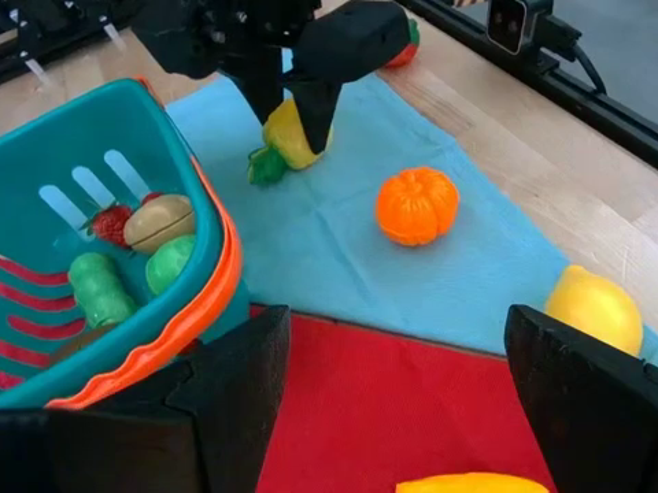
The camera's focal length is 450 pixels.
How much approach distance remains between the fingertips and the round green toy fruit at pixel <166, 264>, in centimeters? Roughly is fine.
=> About 15 cm.
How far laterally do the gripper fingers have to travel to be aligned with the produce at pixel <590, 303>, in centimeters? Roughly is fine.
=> Right by 10 cm.
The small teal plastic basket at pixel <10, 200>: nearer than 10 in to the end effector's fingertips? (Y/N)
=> N.
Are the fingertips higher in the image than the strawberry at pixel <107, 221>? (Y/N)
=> N.
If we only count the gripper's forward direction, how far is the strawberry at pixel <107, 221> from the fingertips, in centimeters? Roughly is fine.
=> About 22 cm.
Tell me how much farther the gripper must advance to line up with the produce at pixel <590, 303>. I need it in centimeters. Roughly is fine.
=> About 9 cm.
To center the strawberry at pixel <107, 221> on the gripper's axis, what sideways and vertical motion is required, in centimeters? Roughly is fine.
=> Left by 20 cm, down by 4 cm.
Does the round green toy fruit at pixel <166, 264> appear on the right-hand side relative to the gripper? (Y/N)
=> N.
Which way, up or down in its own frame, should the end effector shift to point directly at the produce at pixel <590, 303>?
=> Down.
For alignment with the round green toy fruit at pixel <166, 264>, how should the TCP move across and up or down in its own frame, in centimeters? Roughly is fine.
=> Left by 13 cm, down by 4 cm.
